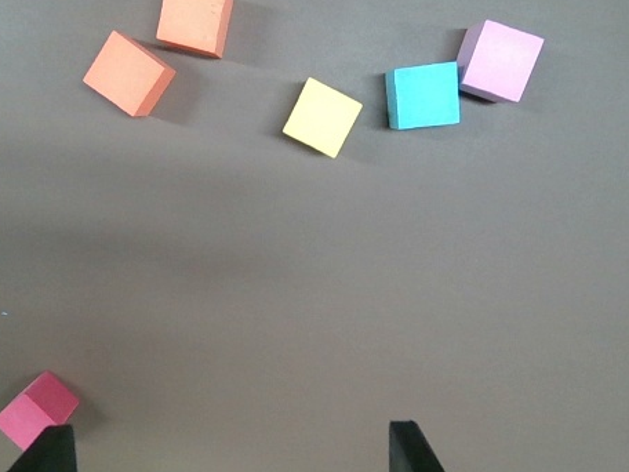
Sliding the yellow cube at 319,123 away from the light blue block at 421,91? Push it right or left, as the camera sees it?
Left
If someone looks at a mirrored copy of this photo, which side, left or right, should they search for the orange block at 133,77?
Right
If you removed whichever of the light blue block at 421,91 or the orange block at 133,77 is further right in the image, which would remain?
The orange block
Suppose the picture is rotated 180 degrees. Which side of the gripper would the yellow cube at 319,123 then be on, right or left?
Left
